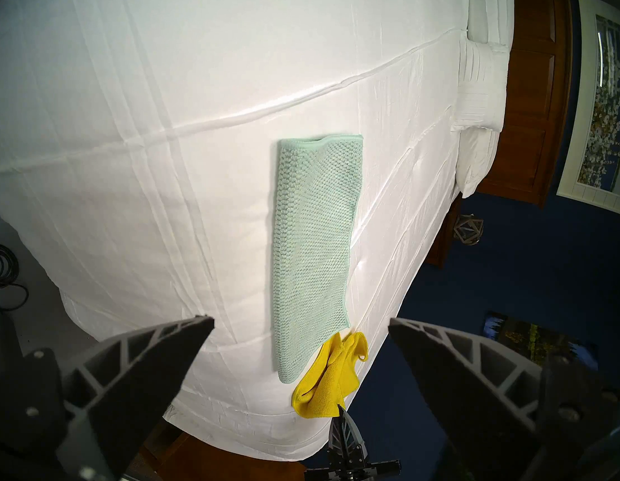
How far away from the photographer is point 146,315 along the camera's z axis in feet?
0.821

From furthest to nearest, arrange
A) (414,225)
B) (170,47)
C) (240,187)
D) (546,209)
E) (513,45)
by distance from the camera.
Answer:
1. (546,209)
2. (513,45)
3. (414,225)
4. (240,187)
5. (170,47)

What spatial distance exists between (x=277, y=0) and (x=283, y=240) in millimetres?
187

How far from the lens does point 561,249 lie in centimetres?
184.8

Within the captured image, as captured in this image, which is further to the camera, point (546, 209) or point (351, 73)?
point (546, 209)

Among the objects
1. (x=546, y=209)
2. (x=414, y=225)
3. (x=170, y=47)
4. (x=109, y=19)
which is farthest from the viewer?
(x=546, y=209)

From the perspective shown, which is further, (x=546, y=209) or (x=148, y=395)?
(x=546, y=209)

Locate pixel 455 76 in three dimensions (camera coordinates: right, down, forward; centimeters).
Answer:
(53.0, -59.5, 91.3)

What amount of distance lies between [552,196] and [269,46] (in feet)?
7.823

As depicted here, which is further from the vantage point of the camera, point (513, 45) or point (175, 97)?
point (513, 45)

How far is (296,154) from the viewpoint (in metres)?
0.209

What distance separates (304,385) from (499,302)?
1.981 metres

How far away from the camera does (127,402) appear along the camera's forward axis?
2.43 inches

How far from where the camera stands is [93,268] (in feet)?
0.727

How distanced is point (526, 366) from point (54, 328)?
0.903 meters

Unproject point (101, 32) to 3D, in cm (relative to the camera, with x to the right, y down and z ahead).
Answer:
(-10.5, -10.7, 10.9)

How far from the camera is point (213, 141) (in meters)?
0.170

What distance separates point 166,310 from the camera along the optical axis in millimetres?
235

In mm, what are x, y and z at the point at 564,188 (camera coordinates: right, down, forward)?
(1814, -381, 1674)

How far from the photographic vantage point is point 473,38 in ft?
3.138

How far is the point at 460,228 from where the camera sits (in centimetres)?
216.2

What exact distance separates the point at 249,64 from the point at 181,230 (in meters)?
0.123
